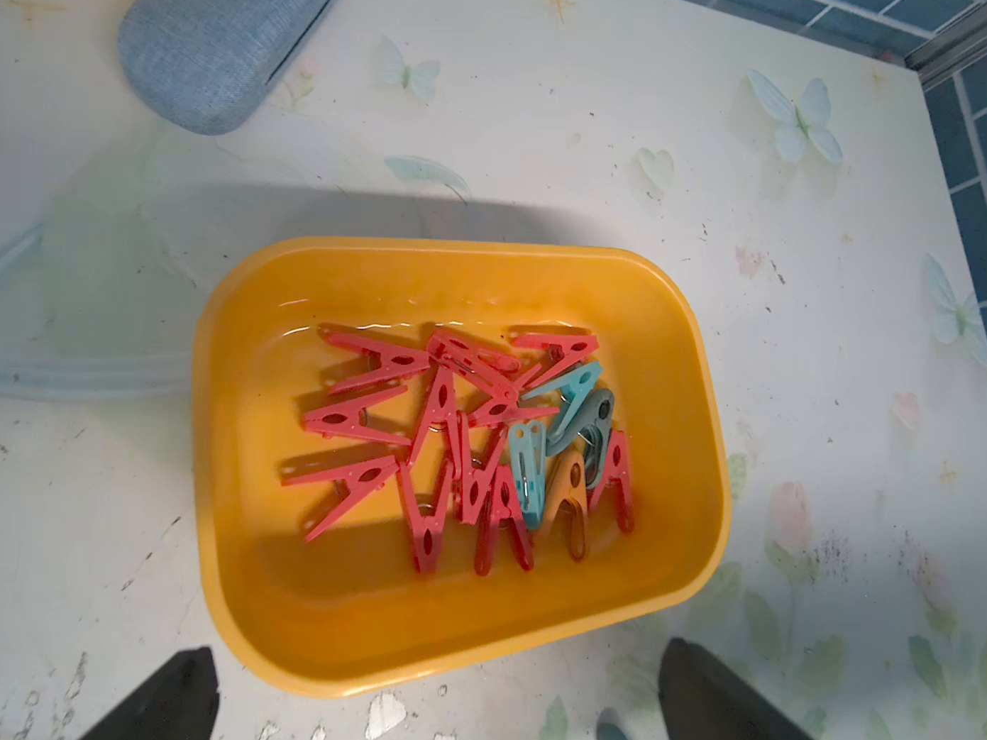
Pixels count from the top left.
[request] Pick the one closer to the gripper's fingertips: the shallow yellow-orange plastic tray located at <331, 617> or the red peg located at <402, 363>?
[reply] The shallow yellow-orange plastic tray.
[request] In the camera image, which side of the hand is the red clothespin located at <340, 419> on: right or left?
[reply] Left.
